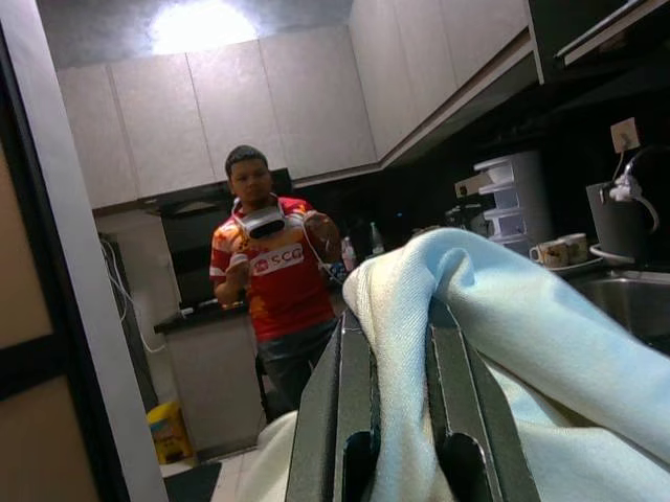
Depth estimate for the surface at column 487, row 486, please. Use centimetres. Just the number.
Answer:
6.5
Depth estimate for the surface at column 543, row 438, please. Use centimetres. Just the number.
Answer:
8.3
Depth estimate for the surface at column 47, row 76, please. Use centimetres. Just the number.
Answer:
100.0
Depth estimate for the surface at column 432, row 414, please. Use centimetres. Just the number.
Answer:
7.3
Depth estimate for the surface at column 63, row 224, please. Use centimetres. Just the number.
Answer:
92.7
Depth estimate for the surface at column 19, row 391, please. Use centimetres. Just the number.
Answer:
75.1
